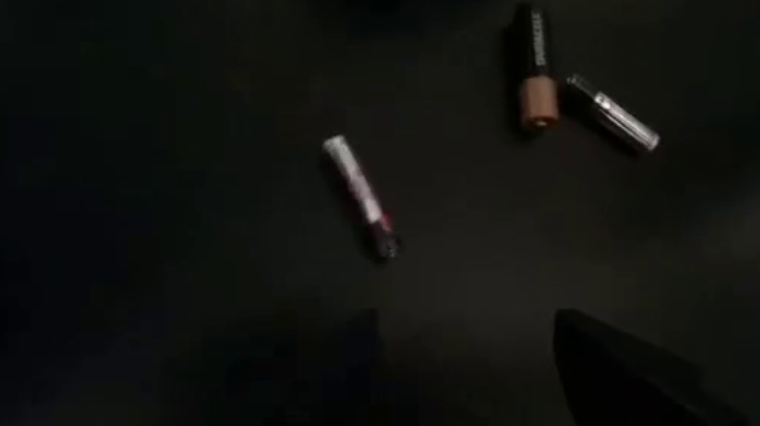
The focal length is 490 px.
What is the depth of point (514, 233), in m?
0.185
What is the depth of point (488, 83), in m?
0.192
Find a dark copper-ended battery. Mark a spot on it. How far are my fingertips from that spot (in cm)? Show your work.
Where the fingertips would meet: at (467, 331), depth ≈ 11.0 cm
Dark copper-ended battery: at (531, 59), depth ≈ 18.7 cm
Ahead = object depth − fingertip depth = 18.7 − 11.0 = 7.7 cm
Right of the fingertips ≈ 3.2 cm
Down from the fingertips ≈ -9.1 cm
Distance = √(ahead² + right² + down²) = √(7.7² + 3.2² + (-9.1)²) = 12.3 cm
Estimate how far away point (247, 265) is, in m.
0.161
